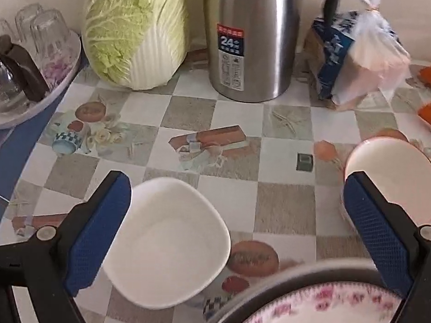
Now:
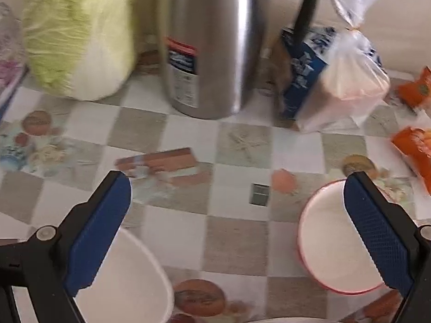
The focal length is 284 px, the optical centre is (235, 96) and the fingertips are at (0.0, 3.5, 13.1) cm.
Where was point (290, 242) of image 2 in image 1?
[335, 203]
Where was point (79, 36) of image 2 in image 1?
[141, 22]
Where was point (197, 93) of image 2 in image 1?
[244, 75]
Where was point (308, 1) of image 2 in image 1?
out of view
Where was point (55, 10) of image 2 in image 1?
out of view
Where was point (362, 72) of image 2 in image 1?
[385, 47]
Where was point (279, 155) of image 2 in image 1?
[319, 129]
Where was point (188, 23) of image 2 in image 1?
[235, 10]
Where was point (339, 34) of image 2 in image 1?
[361, 15]
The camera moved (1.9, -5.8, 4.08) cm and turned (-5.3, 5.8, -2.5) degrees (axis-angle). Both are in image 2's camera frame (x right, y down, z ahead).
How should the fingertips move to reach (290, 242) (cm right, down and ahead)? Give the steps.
Same point in image 1: (335, 203)
Lens distortion: too large to triangulate
Depth by eye ≈ 26.9 cm
Right of the camera ≈ 5.9 cm
Down from the camera ≈ 15.5 cm
From the fingertips = (right, down, depth) - fingertips = (5.9, 15.5, 26.9) - (0.0, 3.5, 13.1) = (5.9, 12.0, 13.8) cm
If I closed now, would that point be between the fingertips? no
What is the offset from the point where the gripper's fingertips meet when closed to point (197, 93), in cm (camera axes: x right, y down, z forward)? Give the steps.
Same point in image 1: (244, 75)
Lens distortion: small
Corrected for the turn = (244, 75) rotated by (5.3, -5.8, 2.5) degrees = (217, 48)
Parallax in y = 48 - 93 = -45 px
Pixels from centre = 48 - 96 = -48 px
Depth = (focal length * move down - pixels from centre * move ahead) / parallax = (284 * (-5.8) - (-48) * 4.08) / (-45) = (-1647.2 - (-195.84)) / (-45) = -1451.36 / (-45) = 32.3 cm
Right of the camera = (x - centre x) * depth / focal length = (197 - 235) * 32.3 / 284 = -4.3 cm
Down from the camera = (y - centre y) * depth / focal length = (93 - 96) * 32.3 / 284 = -0.3 cm
From the fingertips = (right, down, depth) - fingertips = (-4.3, -0.3, 32.3) - (0.0, 3.5, 13.1) = (-4.3, -3.8, 19.2) cm
If I closed now, would that point be between the fingertips? no
